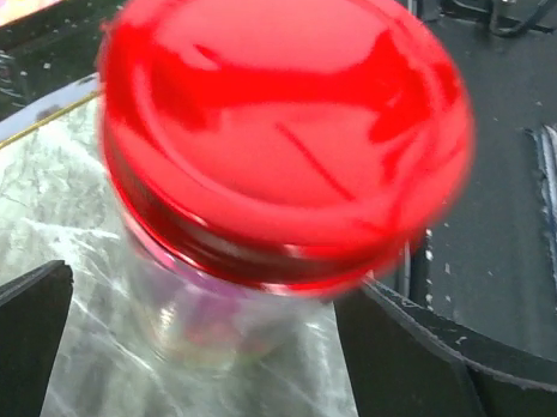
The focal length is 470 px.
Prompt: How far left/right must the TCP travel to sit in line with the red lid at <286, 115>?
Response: right by 1.7 cm

